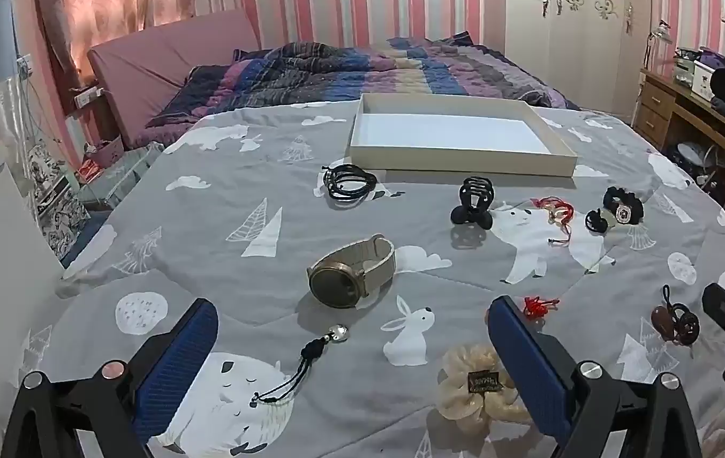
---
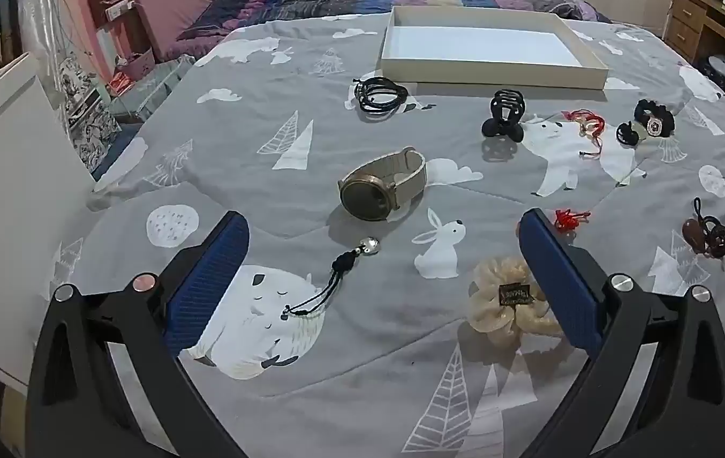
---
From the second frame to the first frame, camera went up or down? Up
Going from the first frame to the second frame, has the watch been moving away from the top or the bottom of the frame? The bottom
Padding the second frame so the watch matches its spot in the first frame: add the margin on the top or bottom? Top
